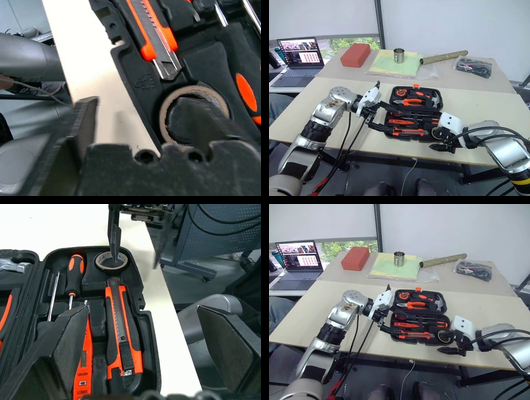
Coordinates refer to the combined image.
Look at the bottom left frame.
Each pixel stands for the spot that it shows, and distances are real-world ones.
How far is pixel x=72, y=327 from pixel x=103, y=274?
17.6 cm.
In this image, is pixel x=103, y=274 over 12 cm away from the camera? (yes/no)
Yes.
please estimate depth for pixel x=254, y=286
54.9 cm.
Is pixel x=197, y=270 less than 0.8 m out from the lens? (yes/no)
No.
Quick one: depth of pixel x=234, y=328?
6.9 cm.
